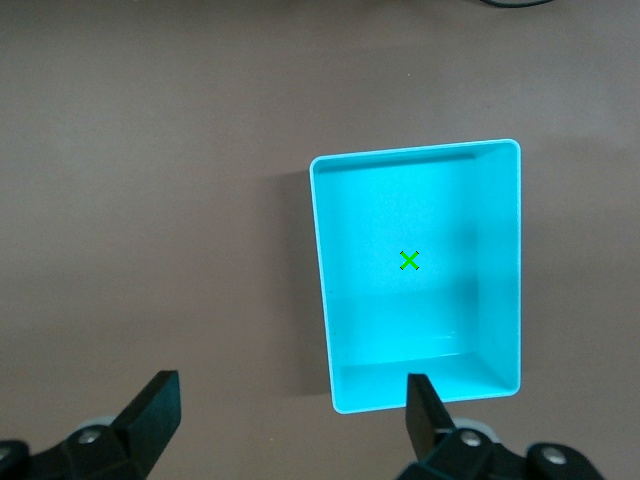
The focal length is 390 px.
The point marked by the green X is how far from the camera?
55.4 centimetres
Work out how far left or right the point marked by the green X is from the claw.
13.9 centimetres to the right
